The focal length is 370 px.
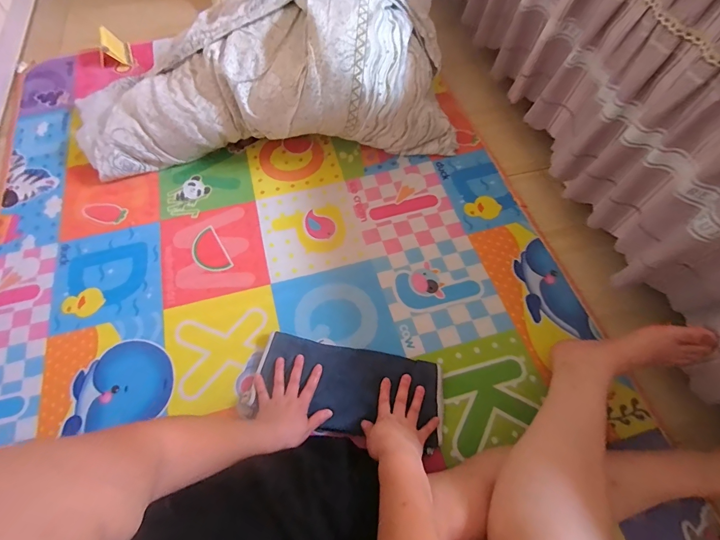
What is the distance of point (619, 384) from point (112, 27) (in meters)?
1.718

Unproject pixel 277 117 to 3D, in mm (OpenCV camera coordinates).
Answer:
(-174, -318, 774)

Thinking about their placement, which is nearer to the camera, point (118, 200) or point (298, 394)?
point (298, 394)

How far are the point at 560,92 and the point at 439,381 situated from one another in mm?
634

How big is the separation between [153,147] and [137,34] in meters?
0.722

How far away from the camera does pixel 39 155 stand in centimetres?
89.4

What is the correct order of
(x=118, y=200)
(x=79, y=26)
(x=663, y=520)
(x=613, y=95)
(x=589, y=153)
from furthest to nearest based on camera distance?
(x=79, y=26), (x=118, y=200), (x=589, y=153), (x=613, y=95), (x=663, y=520)

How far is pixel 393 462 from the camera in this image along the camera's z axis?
48.2 cm

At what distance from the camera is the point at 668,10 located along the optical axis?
0.560 m

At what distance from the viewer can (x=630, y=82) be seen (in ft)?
2.050

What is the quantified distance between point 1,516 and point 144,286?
0.651 m

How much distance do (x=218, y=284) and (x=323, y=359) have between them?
0.271 metres

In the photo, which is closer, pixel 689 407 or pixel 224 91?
pixel 689 407

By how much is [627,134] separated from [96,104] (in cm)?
115.2

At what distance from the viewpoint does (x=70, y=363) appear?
26.45 inches

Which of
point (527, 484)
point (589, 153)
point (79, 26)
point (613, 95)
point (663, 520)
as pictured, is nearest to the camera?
point (527, 484)

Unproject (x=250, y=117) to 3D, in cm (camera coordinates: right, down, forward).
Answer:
(-23.3, -32.4, 78.6)

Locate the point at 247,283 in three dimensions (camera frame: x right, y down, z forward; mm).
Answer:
(-228, 27, 750)

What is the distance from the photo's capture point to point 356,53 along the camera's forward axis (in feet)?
2.258

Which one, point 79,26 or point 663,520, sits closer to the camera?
point 663,520

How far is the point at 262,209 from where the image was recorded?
82.9 centimetres

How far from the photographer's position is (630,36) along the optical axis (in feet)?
2.057

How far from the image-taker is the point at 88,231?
2.618ft
